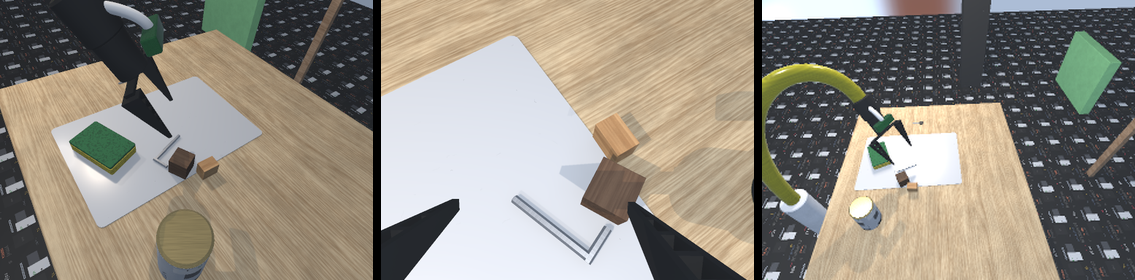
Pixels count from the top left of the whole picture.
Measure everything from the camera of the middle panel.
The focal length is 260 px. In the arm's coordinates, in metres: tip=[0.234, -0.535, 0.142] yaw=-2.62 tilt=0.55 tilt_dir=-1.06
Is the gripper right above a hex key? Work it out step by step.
Hex key: at (561, 234)
Where the gripper would land: (551, 221)
Error right in the picture ≈ 0.011 m
Error up in the picture ≈ -0.012 m
Picture right, in the arm's axes = (cos(yaw), sin(yaw)) = (cos(-2.62), sin(-2.62)) = (-0.867, -0.498)
Picture up, in the arm's axes = (-sin(yaw), cos(yaw)) = (0.498, -0.867)
Move = error right · picture right + error up · picture up = 0.011 · (-0.867, -0.498) + (-0.012) · (0.498, -0.867) = (-0.016, 0.005) m
Goal = tip + move = (0.234, -0.535) + (-0.016, 0.005) = (0.218, -0.530) m
Distance to move = √((-0.016)² + 0.005²) = 0.017 m
Lined up (within 0.02 m)? 0.017 < 0.02, so yes
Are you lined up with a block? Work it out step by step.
Block: at (614, 138)
Where the gripper would land: (551, 221)
Error right in the picture ≈ 0.057 m
Error up in the picture ≈ 0.071 m
Picture right, in the arm's axes = (cos(yaw), sin(yaw)) = (cos(-2.62), sin(-2.62)) = (-0.867, -0.498)
Picture up, in the arm's axes = (-sin(yaw), cos(yaw)) = (0.498, -0.867)
Move = error right · picture right + error up · picture up = 0.057 · (-0.867, -0.498) + 0.071 · (0.498, -0.867) = (-0.014, -0.090) m
Goal = tip + move = (0.234, -0.535) + (-0.014, -0.090) = (0.220, -0.625) m
Distance to move = √((-0.014)² + (-0.090)²) = 0.091 m
Lined up (within 0.02 m)? 0.091 ≥ 0.02, so no
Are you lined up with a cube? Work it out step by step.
Cube: at (612, 191)
Where the gripper would land: (551, 221)
Error right in the picture ≈ 0.051 m
Error up in the picture ≈ 0.020 m
Picture right, in the arm's axes = (cos(yaw), sin(yaw)) = (cos(-2.62), sin(-2.62)) = (-0.867, -0.498)
Picture up, in the arm's axes = (-sin(yaw), cos(yaw)) = (0.498, -0.867)
Move = error right · picture right + error up · picture up = 0.051 · (-0.867, -0.498) + 0.020 · (0.498, -0.867) = (-0.034, -0.043) m
Goal = tip + move = (0.234, -0.535) + (-0.034, -0.043) = (0.200, -0.578) m
Distance to move = √((-0.034)² + (-0.043)²) = 0.055 m
Lined up (within 0.02 m)? 0.055 ≥ 0.02, so no
